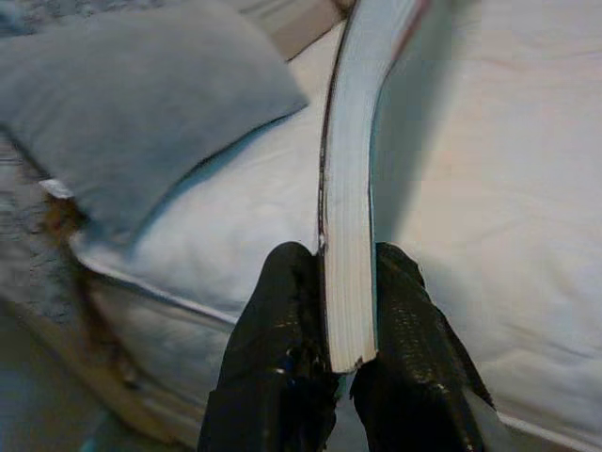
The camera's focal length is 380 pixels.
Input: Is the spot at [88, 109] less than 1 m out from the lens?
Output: Yes.
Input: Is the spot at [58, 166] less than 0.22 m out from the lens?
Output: No.
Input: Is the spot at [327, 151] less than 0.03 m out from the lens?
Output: No.
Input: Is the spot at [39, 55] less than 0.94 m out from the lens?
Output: Yes.
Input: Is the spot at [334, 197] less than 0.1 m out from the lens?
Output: Yes.
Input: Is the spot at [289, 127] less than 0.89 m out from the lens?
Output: Yes.
